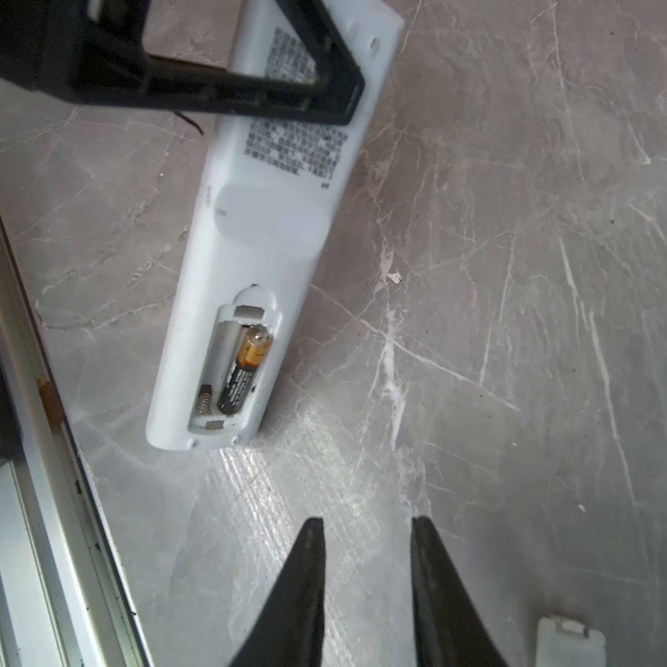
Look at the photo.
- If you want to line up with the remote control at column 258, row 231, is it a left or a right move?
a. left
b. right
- a
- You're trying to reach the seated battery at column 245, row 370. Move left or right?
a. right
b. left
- b
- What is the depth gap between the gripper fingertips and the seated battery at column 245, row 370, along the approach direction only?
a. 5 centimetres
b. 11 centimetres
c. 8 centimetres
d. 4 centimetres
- c
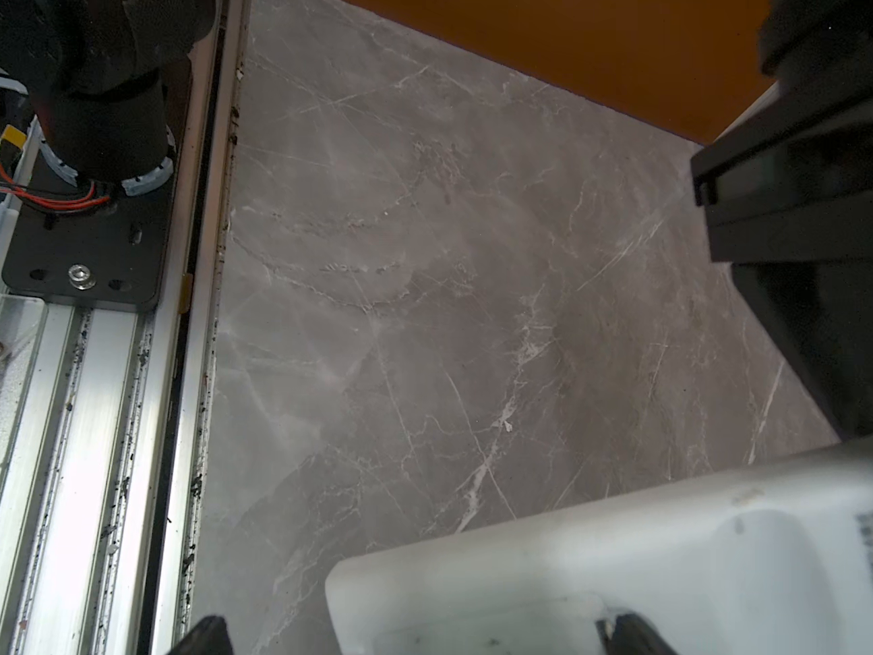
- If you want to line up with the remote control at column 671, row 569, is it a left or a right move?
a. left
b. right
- b
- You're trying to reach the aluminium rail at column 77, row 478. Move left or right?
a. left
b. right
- a
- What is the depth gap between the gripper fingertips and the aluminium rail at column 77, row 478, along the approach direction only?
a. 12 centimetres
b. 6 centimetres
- a
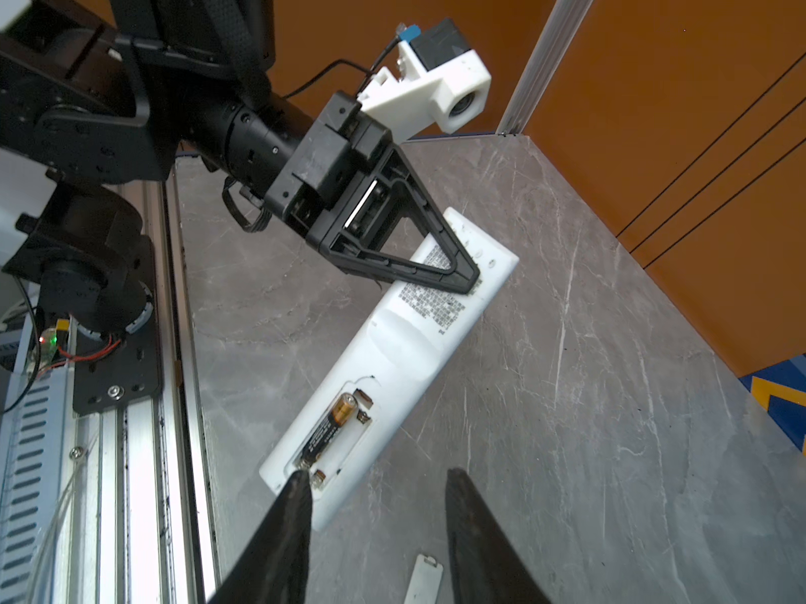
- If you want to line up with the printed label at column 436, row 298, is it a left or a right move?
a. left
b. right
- b
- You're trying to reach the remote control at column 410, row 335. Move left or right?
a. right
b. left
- a
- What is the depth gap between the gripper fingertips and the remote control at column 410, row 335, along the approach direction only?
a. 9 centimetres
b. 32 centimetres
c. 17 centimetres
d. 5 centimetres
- a
